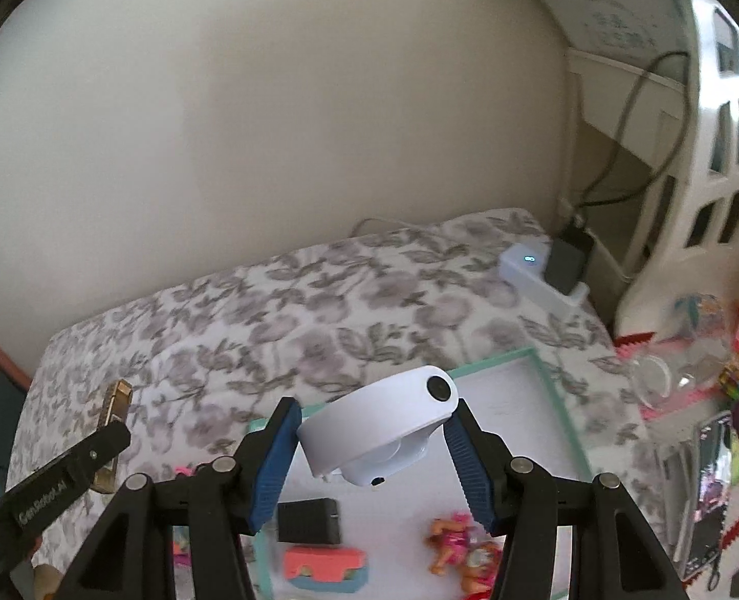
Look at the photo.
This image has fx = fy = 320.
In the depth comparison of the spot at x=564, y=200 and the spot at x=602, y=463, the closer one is the spot at x=602, y=463.
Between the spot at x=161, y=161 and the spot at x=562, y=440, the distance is 0.643 m.
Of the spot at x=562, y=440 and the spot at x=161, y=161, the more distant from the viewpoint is the spot at x=161, y=161.
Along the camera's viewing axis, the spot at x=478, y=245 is 0.428 m out.
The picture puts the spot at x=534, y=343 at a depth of 0.310 m.
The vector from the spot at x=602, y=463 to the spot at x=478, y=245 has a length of 0.326 m.
